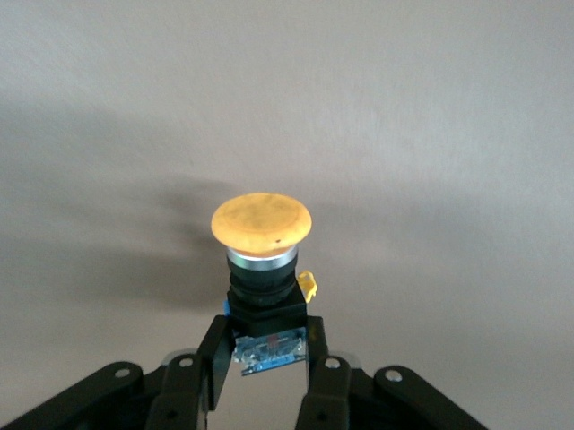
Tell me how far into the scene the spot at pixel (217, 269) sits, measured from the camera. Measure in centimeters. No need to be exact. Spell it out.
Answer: Twenty-one centimetres
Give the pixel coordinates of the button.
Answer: (261, 269)
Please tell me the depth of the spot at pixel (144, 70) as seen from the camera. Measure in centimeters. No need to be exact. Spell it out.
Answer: Eighteen centimetres
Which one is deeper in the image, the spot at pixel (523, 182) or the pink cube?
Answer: Pink cube not found
